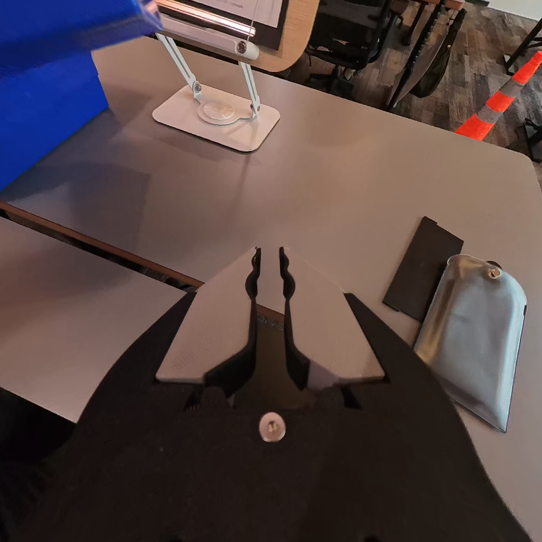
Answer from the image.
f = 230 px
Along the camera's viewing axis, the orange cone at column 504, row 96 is 1.20 m out.
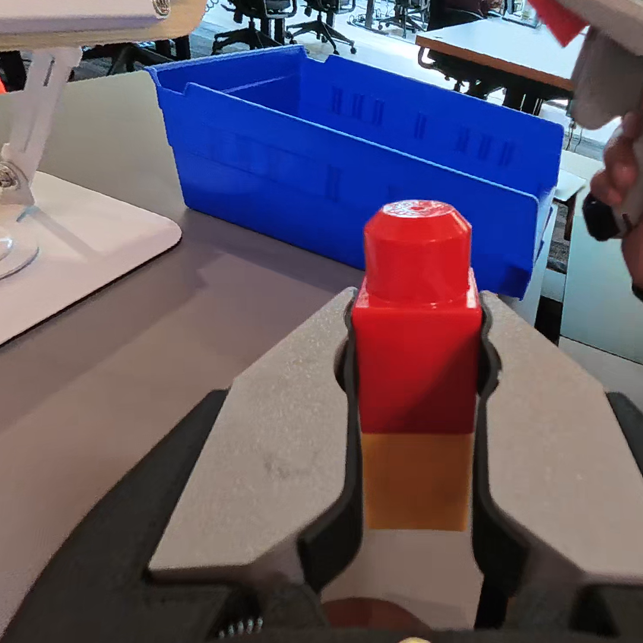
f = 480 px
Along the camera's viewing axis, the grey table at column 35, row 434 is 0.25 m out.
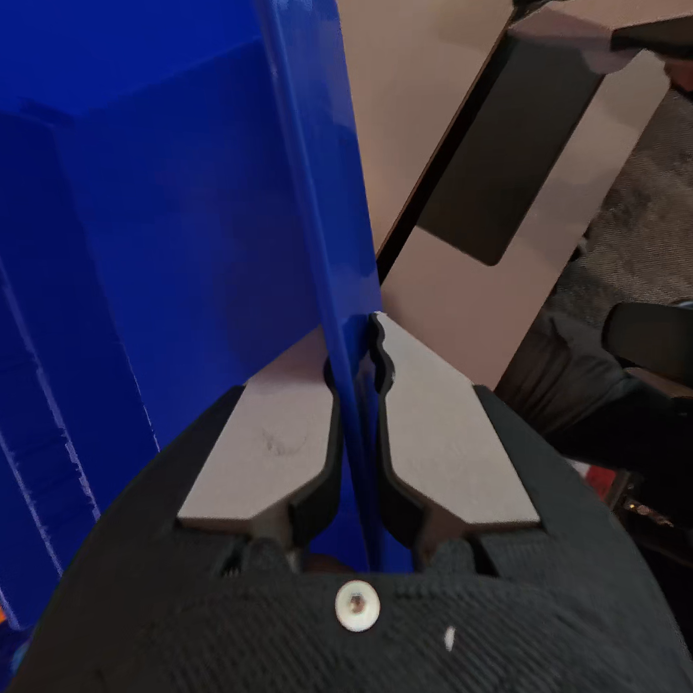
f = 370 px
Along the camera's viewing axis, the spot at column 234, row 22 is 0.17 m out.
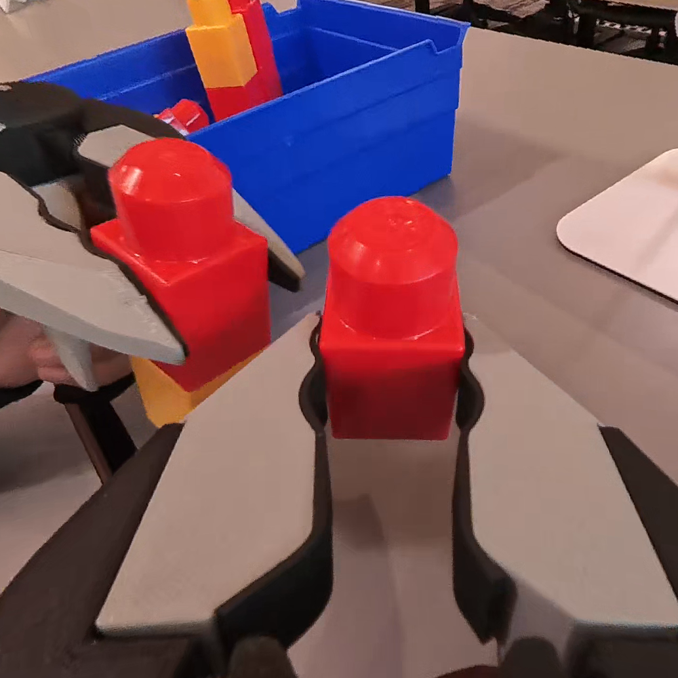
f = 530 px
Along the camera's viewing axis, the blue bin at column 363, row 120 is 0.34 m out.
